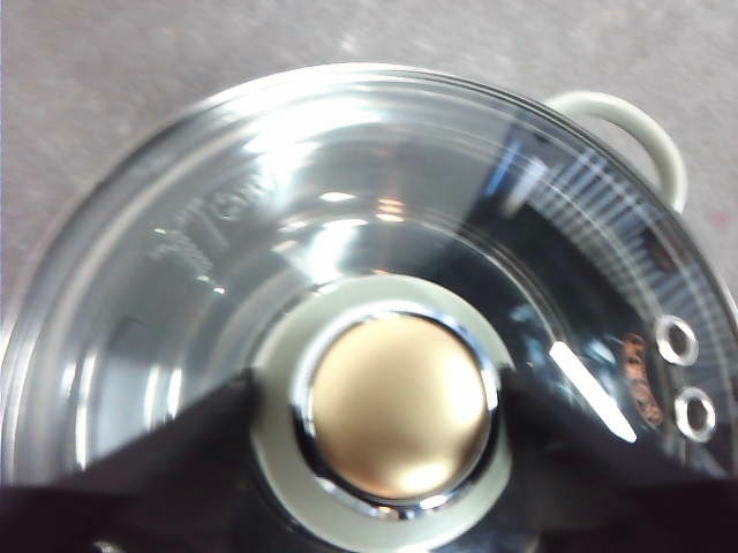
From where the picture was taken, the knob at (398,409) is about 11.5 cm away.
Straight-line distance, the knob at (398,409) to the spot at (596,333): 11.6 cm.
The range from the camera to the spot at (459,127) is 19.0 cm.
Between the spot at (688,249) and the spot at (178,58), the one that lies farther from the camera is the spot at (178,58).
The scene depth at the spot at (596,333) is 20.0 cm.
Between the spot at (258,530) and the spot at (9,107), the one that comes first in depth is the spot at (258,530).
